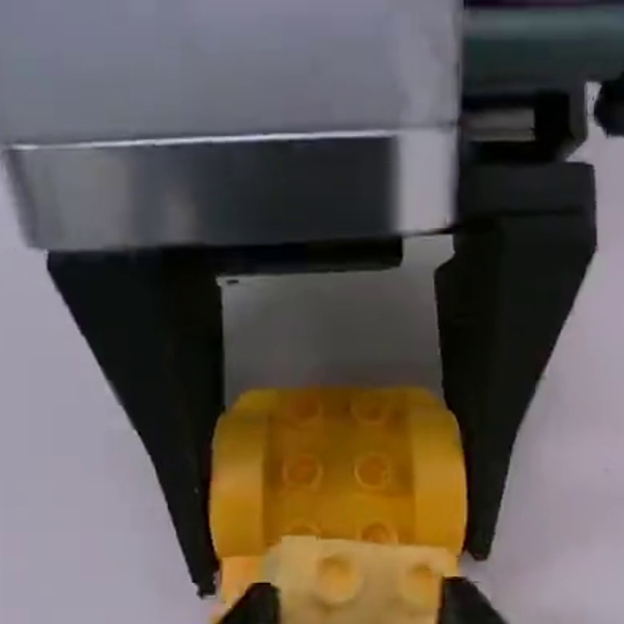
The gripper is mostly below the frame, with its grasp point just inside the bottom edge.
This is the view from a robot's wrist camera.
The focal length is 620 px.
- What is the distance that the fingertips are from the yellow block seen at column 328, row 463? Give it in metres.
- Approx. 0.05m
